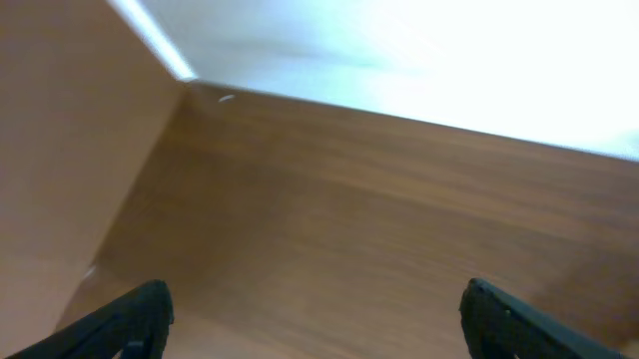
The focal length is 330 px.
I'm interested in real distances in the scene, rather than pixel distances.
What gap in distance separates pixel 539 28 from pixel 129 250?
69.3 cm

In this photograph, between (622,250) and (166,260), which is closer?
(622,250)

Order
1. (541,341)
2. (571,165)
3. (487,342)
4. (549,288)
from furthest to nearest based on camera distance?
(571,165) → (549,288) → (487,342) → (541,341)

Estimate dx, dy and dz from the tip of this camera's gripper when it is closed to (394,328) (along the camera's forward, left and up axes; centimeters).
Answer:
(36.3, -10.6, -17.7)

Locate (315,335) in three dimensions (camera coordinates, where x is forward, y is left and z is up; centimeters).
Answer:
(47.2, 0.8, -22.7)

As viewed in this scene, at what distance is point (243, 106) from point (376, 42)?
0.320m

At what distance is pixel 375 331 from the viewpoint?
18.15 inches

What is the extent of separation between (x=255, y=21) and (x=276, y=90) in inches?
6.71

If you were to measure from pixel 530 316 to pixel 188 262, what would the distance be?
56.3 cm

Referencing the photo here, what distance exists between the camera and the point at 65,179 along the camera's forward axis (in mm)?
521

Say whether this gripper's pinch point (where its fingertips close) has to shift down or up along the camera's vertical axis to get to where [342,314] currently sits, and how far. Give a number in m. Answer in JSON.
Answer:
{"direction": "down", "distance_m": 0.164}

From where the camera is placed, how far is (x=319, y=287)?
1.634ft

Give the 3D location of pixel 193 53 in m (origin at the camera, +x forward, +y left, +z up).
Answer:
(0.624, 0.247, 0.246)

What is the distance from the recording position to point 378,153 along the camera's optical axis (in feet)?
1.868

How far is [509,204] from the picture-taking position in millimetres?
497

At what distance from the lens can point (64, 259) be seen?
546 mm

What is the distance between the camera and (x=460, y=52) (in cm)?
42.1

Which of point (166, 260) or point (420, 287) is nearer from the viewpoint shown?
point (420, 287)

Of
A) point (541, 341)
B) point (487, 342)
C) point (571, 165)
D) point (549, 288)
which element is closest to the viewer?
point (541, 341)

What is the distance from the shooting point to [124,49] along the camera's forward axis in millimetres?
571

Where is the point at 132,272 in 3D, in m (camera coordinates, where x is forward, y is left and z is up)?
(0.561, 0.328, -0.161)

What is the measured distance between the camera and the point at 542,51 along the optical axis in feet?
1.251

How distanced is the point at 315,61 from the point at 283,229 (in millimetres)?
284

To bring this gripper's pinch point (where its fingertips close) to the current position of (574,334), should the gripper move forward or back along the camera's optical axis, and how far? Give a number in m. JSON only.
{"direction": "back", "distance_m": 0.032}

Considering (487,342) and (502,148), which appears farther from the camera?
(502,148)

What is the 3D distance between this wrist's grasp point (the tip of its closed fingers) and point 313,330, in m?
0.424

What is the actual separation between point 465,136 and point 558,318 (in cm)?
29.8
